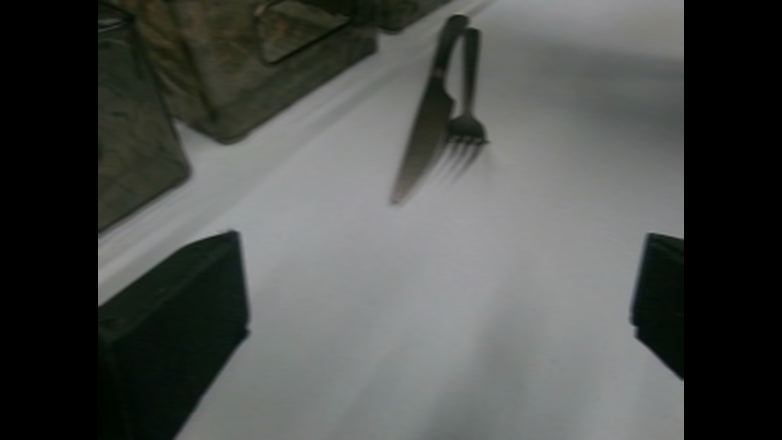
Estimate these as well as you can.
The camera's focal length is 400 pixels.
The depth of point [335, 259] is 0.177 metres.
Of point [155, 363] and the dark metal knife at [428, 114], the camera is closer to point [155, 363].
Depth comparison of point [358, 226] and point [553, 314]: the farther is point [358, 226].
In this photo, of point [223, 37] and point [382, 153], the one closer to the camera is point [223, 37].
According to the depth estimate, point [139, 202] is 0.187 metres from the camera.
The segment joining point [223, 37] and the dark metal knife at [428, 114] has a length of 0.119 metres.
